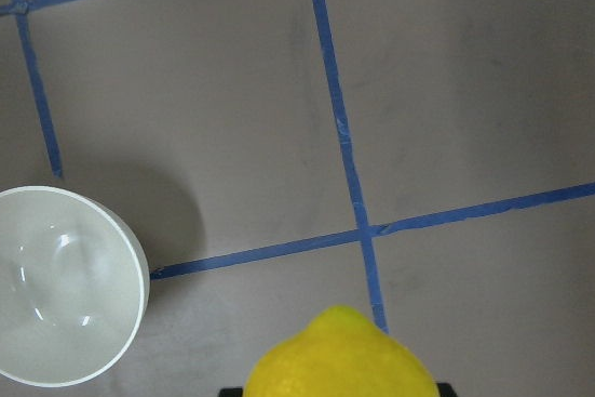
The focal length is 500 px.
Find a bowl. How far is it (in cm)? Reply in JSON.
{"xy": [50, 274], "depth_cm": 43.2}
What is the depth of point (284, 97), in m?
0.412
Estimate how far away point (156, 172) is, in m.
0.424
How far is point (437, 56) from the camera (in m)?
0.402
